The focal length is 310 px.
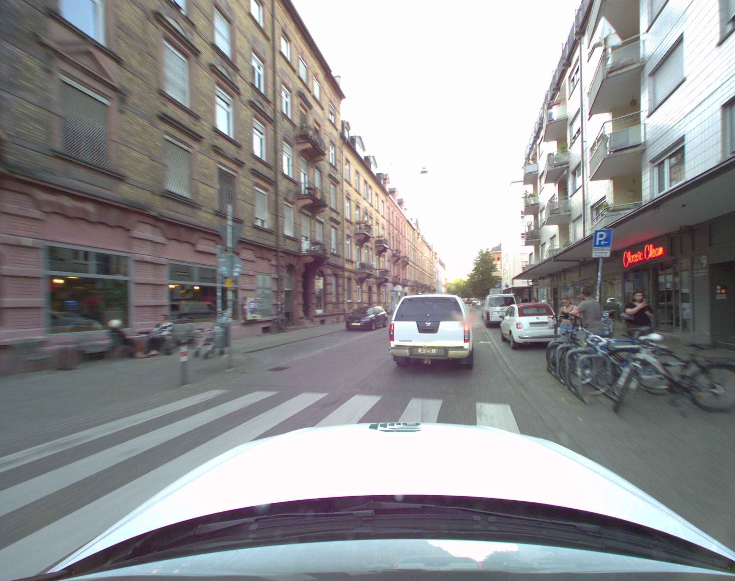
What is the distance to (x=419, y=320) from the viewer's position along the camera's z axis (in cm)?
661

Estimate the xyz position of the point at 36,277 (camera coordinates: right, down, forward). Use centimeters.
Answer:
(-783, -28, 814)

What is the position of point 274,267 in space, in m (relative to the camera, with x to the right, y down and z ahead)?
(-4.91, -1.19, 17.40)

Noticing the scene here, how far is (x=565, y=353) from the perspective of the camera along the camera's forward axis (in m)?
5.88

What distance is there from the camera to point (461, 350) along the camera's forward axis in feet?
20.3

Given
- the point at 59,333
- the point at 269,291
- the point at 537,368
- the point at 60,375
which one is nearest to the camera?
the point at 537,368

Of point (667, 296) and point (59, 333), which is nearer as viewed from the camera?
point (59, 333)

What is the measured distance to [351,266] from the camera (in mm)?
28442

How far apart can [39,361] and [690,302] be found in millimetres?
17073

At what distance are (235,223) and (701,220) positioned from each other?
12.5 m

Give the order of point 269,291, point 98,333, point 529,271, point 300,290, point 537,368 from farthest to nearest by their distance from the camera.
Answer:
point 529,271, point 300,290, point 269,291, point 98,333, point 537,368

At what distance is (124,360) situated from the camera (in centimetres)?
919

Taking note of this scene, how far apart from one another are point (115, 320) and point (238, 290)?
574cm

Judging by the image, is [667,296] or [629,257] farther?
[629,257]

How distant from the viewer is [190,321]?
1235cm

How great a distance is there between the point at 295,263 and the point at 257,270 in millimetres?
3261

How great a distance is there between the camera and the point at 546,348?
631cm

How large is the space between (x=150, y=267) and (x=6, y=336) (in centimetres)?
376

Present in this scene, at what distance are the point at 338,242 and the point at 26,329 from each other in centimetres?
1938

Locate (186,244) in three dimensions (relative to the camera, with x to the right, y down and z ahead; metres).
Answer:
(-6.66, -1.65, 12.35)

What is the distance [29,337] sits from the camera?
309 inches

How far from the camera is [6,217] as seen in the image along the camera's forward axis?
305 inches
